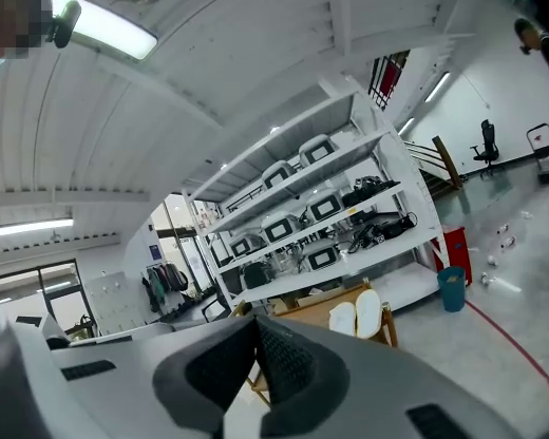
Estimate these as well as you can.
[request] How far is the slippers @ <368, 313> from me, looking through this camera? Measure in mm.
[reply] 438mm
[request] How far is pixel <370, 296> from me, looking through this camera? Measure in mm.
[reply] 527mm
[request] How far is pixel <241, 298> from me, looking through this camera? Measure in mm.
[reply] 1489mm
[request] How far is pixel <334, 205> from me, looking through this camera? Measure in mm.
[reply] 1332mm
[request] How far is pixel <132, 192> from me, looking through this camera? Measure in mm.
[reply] 2219mm
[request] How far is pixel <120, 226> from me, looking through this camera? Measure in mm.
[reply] 2746mm
